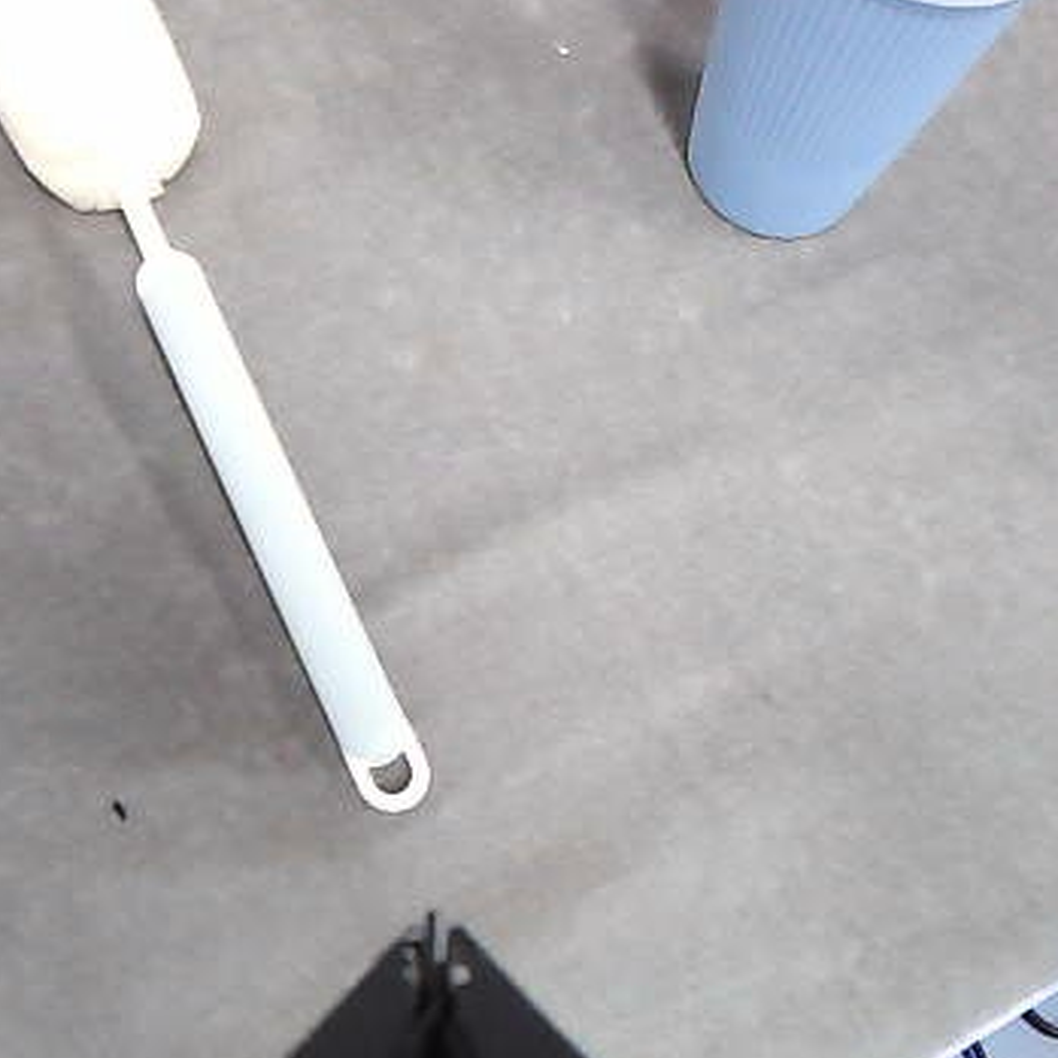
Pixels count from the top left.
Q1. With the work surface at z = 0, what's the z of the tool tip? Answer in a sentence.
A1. To bring its tips level with the work surface, the hand must descend 21 cm.

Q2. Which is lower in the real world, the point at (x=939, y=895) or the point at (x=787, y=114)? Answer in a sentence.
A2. The one that's lower is the point at (x=939, y=895).

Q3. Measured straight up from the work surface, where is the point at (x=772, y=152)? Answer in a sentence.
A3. Relative to the work surface, the height of the point at (x=772, y=152) is 4 cm.

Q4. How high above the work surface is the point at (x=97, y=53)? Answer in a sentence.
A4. Relative to the work surface, the height of the point at (x=97, y=53) is 4 cm.

